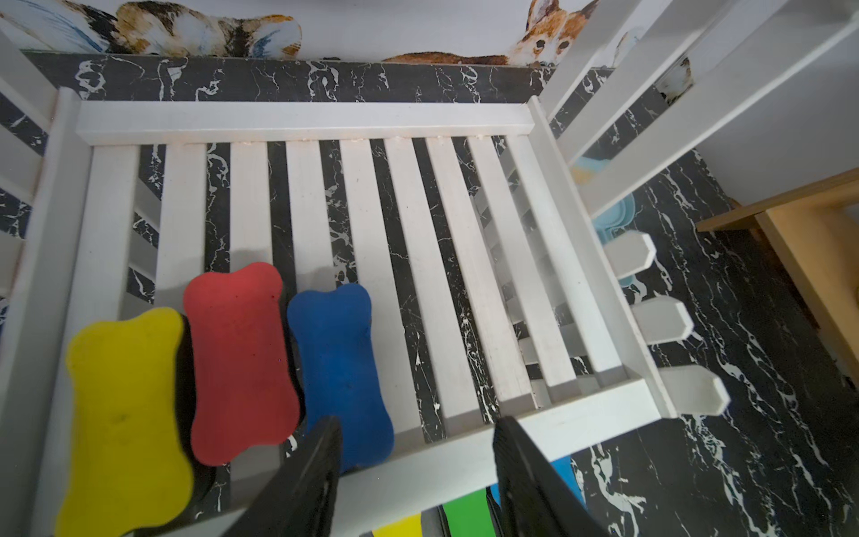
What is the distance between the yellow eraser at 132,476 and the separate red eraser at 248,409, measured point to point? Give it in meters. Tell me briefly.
Straight line: 0.038m.
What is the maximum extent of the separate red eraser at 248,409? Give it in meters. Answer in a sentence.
I make the separate red eraser at 248,409 about 0.065m.
